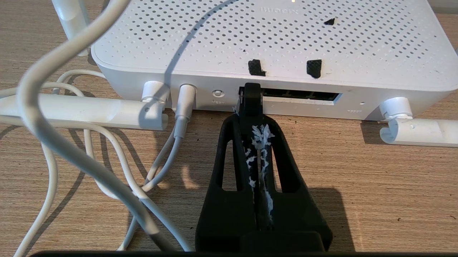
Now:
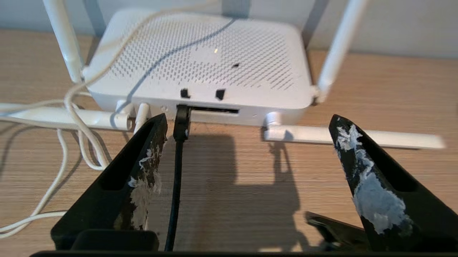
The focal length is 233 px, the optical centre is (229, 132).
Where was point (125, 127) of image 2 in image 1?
[159, 125]
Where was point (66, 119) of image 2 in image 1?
[64, 112]
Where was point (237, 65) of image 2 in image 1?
[332, 20]
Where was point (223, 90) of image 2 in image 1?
[318, 62]
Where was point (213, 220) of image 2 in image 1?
out of view
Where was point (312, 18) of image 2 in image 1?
out of view
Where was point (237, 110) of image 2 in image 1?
[335, 95]
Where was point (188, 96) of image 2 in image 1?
[262, 72]
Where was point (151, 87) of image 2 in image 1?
[201, 58]
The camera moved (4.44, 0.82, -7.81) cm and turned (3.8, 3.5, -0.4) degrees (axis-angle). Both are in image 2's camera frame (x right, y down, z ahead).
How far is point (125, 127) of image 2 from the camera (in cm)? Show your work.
Same point in image 1: (159, 125)
Lens distortion: small
With the camera's turn undone = (159, 125) rotated by (-3.8, -3.5, 0.4) degrees = (143, 140)
Parallax in x = 143 - 125 = 18 px
Pixels from centre = 143 - 229 = -86 px
Depth = (focal length * move right - pixels from centre * move ahead) / parallax = (233 * 4.44 - (-86) * (-7.81)) / 18 = (1034.52 - 671.66) / 18 = 362.86 / 18 = 20.2 cm
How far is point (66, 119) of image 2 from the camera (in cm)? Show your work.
Same point in image 1: (64, 112)
Lens distortion: small
With the camera's turn undone = (64, 112) rotated by (-3.8, -3.5, 0.4) degrees = (42, 126)
Parallax in x = 42 - 66 = -24 px
Pixels from centre = 42 - 229 = -187 px
Depth = (focal length * move right - pixels from centre * move ahead) / parallax = (233 * 4.44 - (-187) * (-7.81)) / (-24) = (1034.52 - 1460.47) / (-24) = -425.95 / (-24) = 17.7 cm
